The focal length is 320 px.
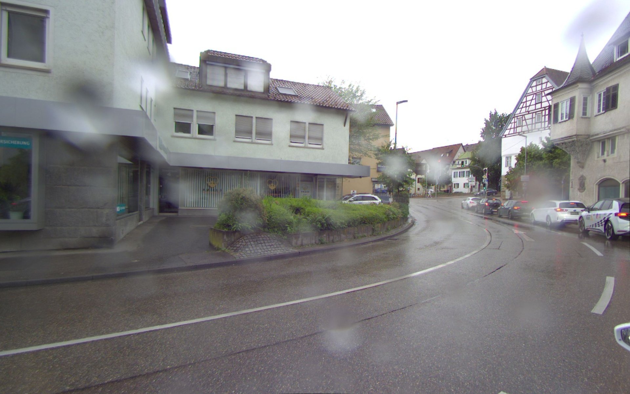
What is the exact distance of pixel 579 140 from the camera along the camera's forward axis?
74.7ft

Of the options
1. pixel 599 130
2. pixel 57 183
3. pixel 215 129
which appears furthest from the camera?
pixel 599 130

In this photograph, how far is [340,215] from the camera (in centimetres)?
1218

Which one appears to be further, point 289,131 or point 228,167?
point 289,131

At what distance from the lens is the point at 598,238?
1202cm

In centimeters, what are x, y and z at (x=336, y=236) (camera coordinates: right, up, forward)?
(70, -131, 1174)

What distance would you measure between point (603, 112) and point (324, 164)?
18395mm

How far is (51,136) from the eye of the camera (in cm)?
817

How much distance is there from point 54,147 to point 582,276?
40.7 ft

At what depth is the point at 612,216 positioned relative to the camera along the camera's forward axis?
12.0 m

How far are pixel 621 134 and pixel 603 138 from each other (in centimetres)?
161

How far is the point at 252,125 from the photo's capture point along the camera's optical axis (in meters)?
18.9

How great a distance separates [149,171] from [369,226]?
11760 mm

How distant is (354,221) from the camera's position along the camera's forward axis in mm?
12843

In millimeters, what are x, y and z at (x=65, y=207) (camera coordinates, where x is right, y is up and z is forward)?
(-6507, -190, 8359)

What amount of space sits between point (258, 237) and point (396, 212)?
380 inches

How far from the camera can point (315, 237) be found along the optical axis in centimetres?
1093

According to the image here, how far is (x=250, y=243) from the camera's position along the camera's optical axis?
9164mm

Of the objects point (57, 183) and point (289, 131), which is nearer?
point (57, 183)

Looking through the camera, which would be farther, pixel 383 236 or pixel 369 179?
pixel 369 179

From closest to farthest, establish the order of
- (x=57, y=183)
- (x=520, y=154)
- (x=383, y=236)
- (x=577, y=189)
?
(x=57, y=183)
(x=383, y=236)
(x=577, y=189)
(x=520, y=154)

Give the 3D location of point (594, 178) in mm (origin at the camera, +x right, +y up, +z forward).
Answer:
(18940, 1363, 22068)

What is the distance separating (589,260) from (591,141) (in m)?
19.7
